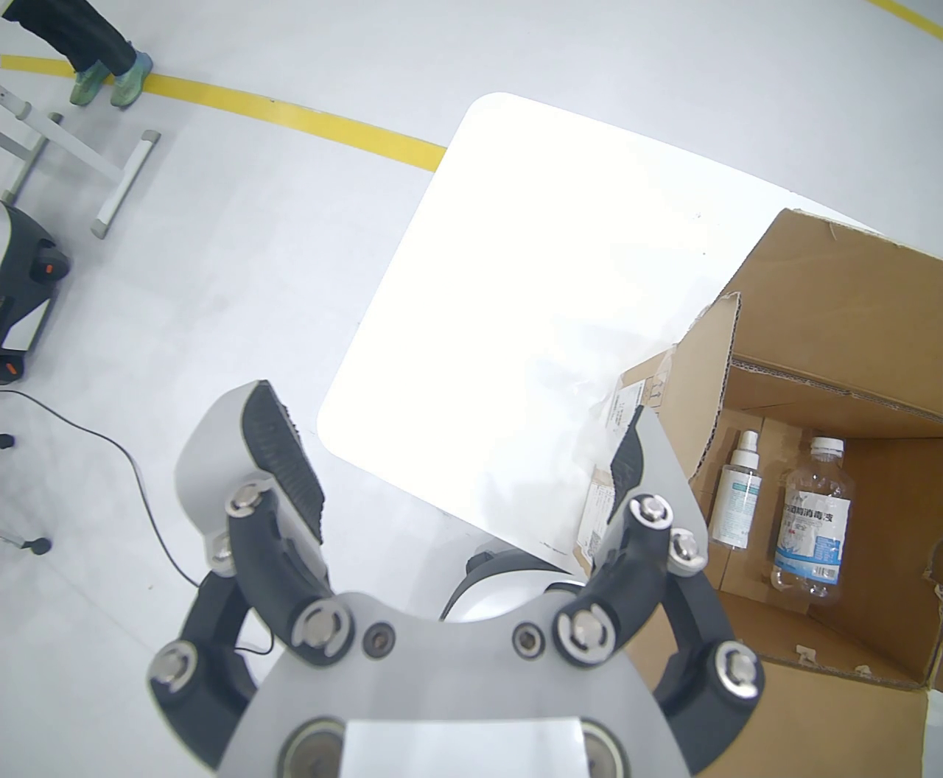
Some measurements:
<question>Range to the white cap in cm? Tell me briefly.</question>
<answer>Depth: 37.0 cm.</answer>
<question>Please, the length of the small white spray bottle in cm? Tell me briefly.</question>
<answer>My estimate is 13.6 cm.</answer>
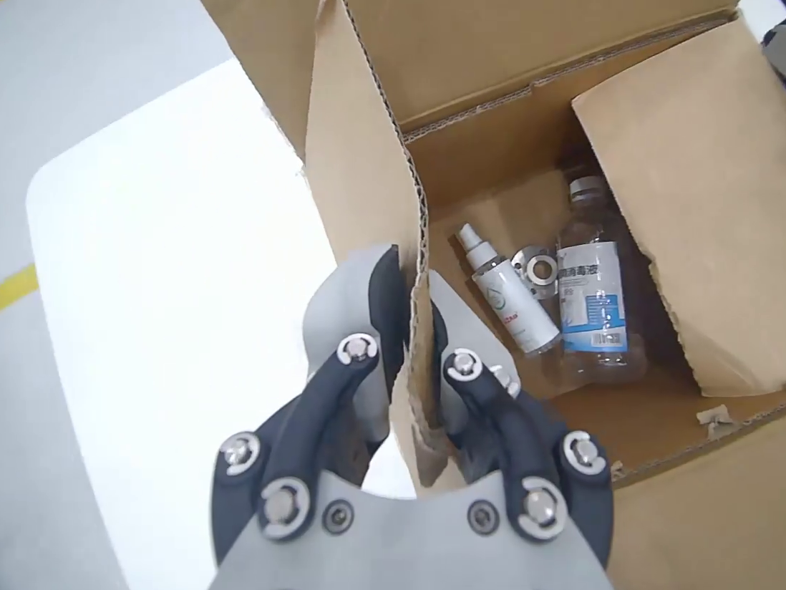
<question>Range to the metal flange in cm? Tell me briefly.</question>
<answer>Depth: 34.3 cm.</answer>
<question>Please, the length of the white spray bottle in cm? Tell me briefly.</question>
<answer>My estimate is 13.7 cm.</answer>
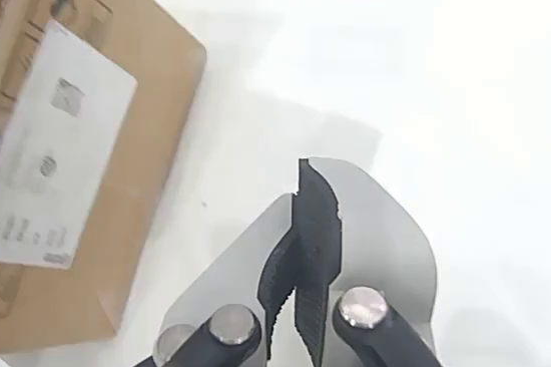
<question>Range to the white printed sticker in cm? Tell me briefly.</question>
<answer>Depth: 26.3 cm.</answer>
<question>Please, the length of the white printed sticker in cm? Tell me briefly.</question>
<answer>My estimate is 12.8 cm.</answer>
